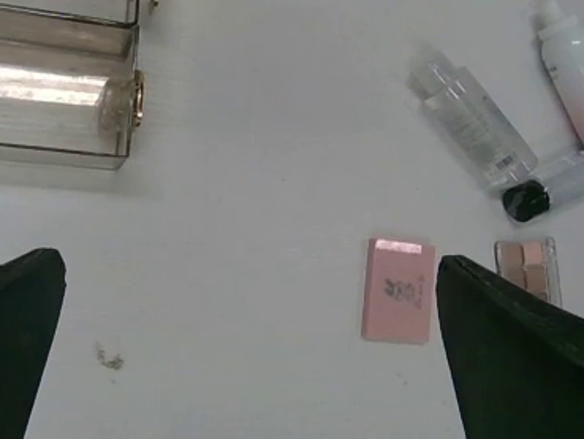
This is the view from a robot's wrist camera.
Along the direction of approach, how far does the bottle at [576, 61] lie ahead of the tips (inches)? Roughly is fine. The bottle at [576, 61] is 12 in ahead.
Does the bottle at [576, 61] appear on the left or right relative to the tool tip? It's right for the bottle at [576, 61].
How distant is the eyeshadow palette at [526, 263] from the gripper fingertips (inches)? Roughly is fine. 16 in away.
